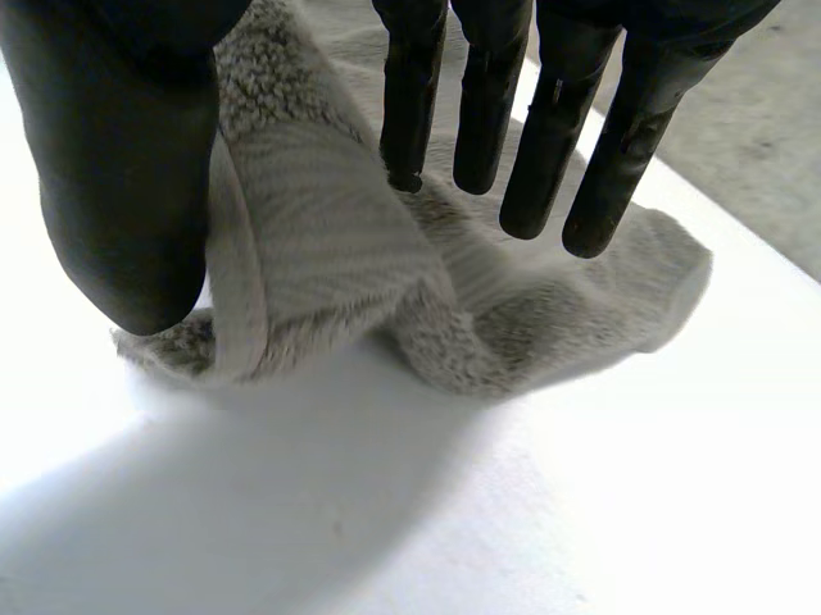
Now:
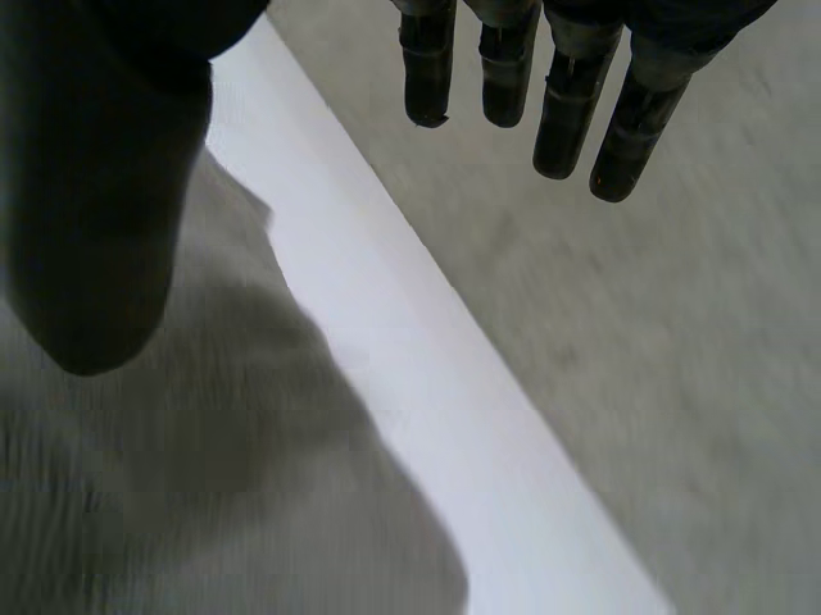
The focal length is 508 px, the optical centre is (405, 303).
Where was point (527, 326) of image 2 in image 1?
[703, 130]
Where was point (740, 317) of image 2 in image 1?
out of view
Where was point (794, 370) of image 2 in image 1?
out of view
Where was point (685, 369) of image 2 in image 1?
out of view
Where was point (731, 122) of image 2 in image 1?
out of view
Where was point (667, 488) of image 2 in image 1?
out of view
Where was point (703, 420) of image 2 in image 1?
out of view
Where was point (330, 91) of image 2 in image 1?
out of view
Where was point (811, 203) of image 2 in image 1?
out of view
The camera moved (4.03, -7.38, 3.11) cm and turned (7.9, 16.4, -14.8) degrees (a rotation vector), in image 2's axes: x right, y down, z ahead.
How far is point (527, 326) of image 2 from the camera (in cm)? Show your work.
In image 1: (703, 130)
Lens distortion: small
Corrected for the turn = (703, 130) rotated by (-7.9, -16.4, 14.8) degrees = (548, 272)
Parallax in y = 272 - 326 = -54 px
Pixels from centre = 272 - 303 = -31 px
Depth = (focal length * move down - pixels from centre * move ahead) / parallax = (508 * (-7.38) - (-31) * 3.11) / (-54) = (-3749.04 - (-96.41)) / (-54) = -3652.63 / (-54) = 67.6 cm
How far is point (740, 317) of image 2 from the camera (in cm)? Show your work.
In image 1: out of view, so can't triangulate
Depth ≈ 56.3 cm
